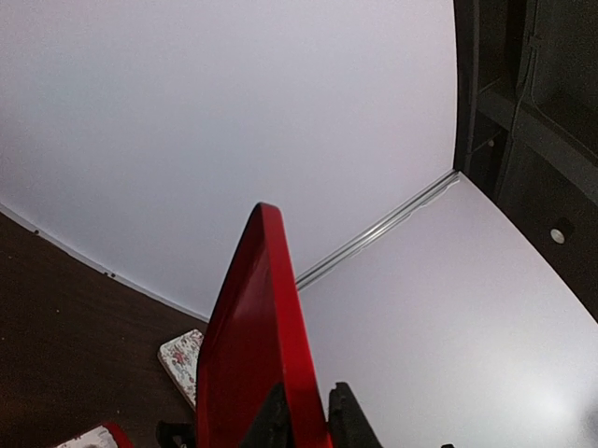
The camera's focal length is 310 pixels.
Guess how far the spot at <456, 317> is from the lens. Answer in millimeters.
811 millimeters.
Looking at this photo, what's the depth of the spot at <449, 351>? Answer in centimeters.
77.3 centimeters.
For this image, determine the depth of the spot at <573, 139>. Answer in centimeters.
170.6 centimeters.
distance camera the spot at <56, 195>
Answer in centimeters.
41.8 centimeters.
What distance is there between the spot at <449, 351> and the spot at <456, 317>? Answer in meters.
0.099 meters.
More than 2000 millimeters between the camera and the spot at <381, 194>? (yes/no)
No.
